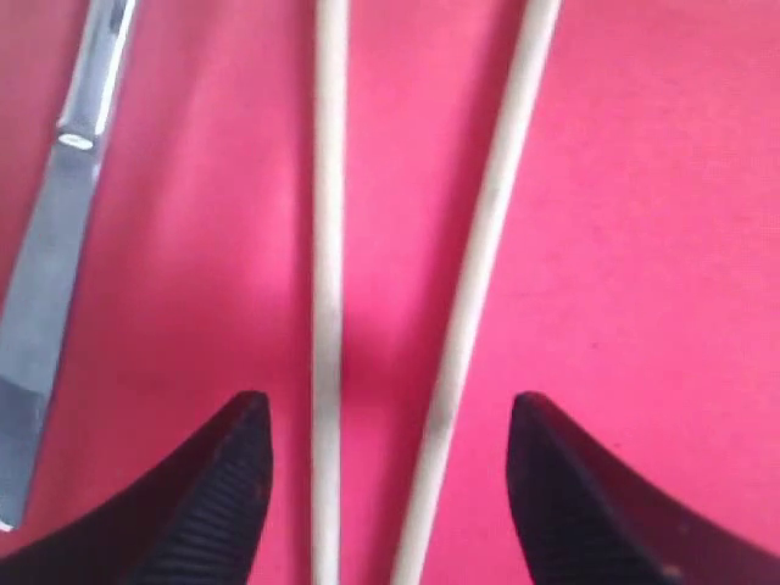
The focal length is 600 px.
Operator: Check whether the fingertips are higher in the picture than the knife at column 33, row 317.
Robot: Nope.
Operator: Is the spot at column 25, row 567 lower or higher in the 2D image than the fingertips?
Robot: In the 2D image, the spot at column 25, row 567 appears lower than the fingertips.
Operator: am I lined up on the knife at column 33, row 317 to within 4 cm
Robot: Nope.
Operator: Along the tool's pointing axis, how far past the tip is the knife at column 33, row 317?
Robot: 0.035 m in the pointing direction.
